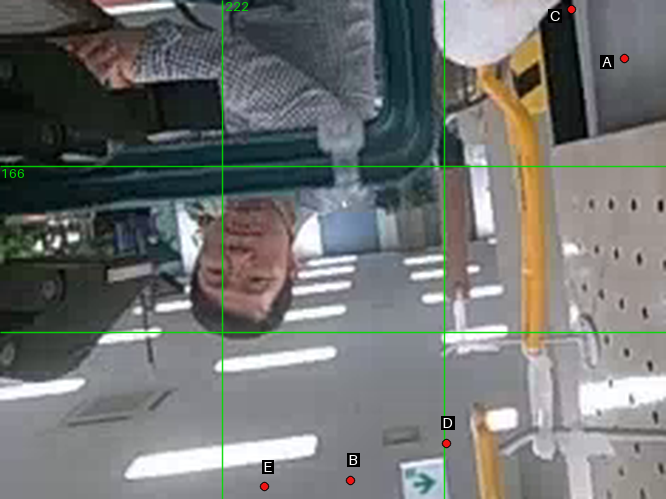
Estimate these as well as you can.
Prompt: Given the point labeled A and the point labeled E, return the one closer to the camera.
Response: the point labeled A

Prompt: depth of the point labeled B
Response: about 10.6 feet

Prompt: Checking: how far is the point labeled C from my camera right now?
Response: about 1.4 feet

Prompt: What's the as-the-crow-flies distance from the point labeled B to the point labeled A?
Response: about 10.4 feet

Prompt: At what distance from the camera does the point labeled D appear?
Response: about 10.9 feet

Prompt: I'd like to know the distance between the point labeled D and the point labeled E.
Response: about 3.2 feet

